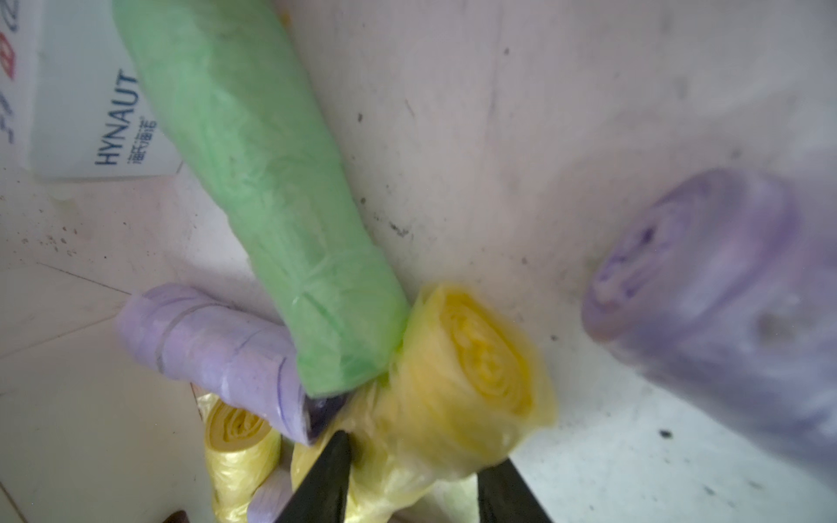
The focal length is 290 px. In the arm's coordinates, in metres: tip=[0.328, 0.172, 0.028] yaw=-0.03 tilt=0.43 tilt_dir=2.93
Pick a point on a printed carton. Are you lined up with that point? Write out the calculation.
Printed carton: pixel (99, 114)
Where the gripper would land: (412, 439)
Gap right in the picture ≈ -0.099 m
Gap up in the picture ≈ 0.089 m
Picture right, in the arm's axes = (cos(yaw), sin(yaw)) = (cos(-0.03), sin(-0.03)) = (1.000, -0.030)
Picture up, in the arm's axes = (-sin(yaw), cos(yaw)) = (0.030, 1.000)
Move = gap right × picture right + gap up × picture up = -0.099 × (1.000, -0.030) + 0.089 × (0.030, 1.000) = (-0.096, 0.092) m
Target = tip + move = (0.328, 0.172) + (-0.096, 0.092) = (0.232, 0.264) m
Length of the move = √((-0.096)² + 0.092²) = 0.133 m
Lined up (within 0.02 m)? 0.133 ≥ 0.02, so no
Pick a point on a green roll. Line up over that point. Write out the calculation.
Green roll: pixel (271, 203)
Where the gripper would land: (412, 439)
Gap right in the picture ≈ -0.037 m
Gap up in the picture ≈ 0.069 m
Picture right, in the arm's axes = (cos(yaw), sin(yaw)) = (cos(-0.03), sin(-0.03)) = (1.000, -0.030)
Picture up, in the arm's axes = (-sin(yaw), cos(yaw)) = (0.030, 1.000)
Move = gap right × picture right + gap up × picture up = -0.037 × (1.000, -0.030) + 0.069 × (0.030, 1.000) = (-0.035, 0.070) m
Target = tip + move = (0.328, 0.172) + (-0.035, 0.070) = (0.293, 0.242) m
Length of the move = √((-0.035)² + 0.070²) = 0.078 m
Already lined up (within 0.02 m)? 0.078 ≥ 0.02, so no
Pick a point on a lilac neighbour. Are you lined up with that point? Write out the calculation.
Lilac neighbour: pixel (212, 338)
Where the gripper would land: (412, 439)
Gap right in the picture ≈ -0.092 m
Gap up in the picture ≈ 0.010 m
Picture right, in the arm's axes = (cos(yaw), sin(yaw)) = (cos(-0.03), sin(-0.03)) = (1.000, -0.030)
Picture up, in the arm's axes = (-sin(yaw), cos(yaw)) = (0.030, 1.000)
Move = gap right × picture right + gap up × picture up = -0.092 × (1.000, -0.030) + 0.010 × (0.030, 1.000) = (-0.092, 0.013) m
Target = tip + move = (0.328, 0.172) + (-0.092, 0.013) = (0.236, 0.185) m
Length of the move = √((-0.092)² + 0.013²) = 0.093 m
Lined up (within 0.02 m)? 0.093 ≥ 0.02, so no
